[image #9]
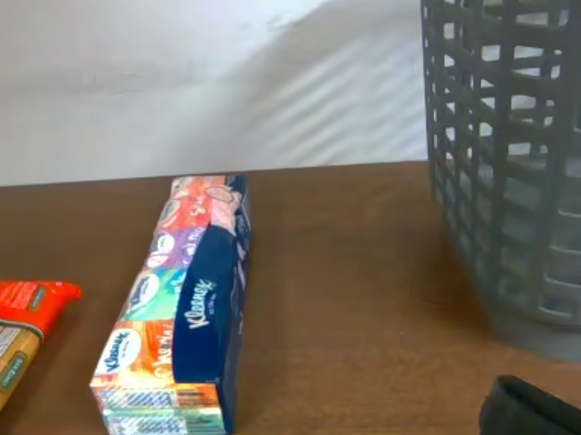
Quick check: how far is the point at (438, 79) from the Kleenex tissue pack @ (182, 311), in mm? about 254 mm
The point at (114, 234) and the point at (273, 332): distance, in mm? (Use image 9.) about 236 mm
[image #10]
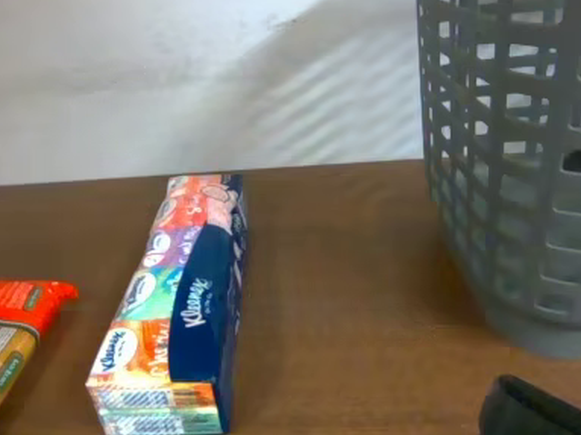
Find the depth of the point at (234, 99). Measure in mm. about 587 mm
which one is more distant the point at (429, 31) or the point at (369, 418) the point at (429, 31)
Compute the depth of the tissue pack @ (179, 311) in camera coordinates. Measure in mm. about 296 mm
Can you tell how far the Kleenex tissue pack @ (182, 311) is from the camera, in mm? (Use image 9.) about 297 mm
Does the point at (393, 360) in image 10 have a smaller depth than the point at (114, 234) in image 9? yes
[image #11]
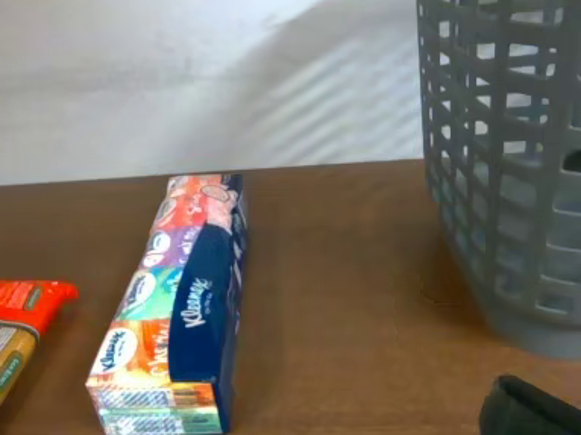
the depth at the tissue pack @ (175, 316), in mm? about 294 mm
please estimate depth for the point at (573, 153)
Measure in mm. about 268 mm
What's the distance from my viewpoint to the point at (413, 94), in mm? about 583 mm
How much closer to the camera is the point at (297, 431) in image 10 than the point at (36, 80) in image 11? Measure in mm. 290 mm
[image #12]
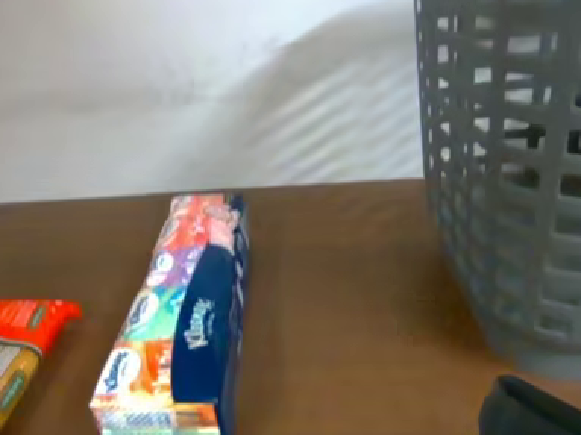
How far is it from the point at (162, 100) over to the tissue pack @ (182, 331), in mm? about 366 mm
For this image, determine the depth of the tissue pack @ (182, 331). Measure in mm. about 299 mm
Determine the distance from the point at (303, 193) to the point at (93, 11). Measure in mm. about 318 mm
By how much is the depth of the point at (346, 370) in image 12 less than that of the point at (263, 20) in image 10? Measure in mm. 205 mm
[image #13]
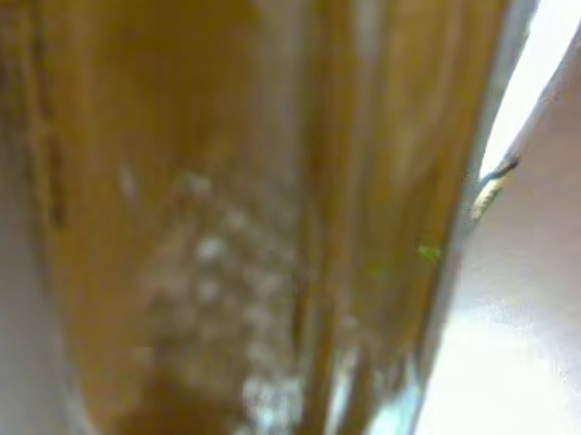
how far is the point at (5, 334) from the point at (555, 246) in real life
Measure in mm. about 182 mm
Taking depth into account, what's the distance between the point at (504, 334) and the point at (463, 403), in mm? about 31 mm
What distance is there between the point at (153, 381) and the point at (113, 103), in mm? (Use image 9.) about 426 mm
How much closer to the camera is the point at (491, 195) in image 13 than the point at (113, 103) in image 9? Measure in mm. 427 mm
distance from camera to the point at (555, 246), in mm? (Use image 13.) about 175 mm
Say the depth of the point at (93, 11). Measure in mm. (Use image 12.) about 540 mm
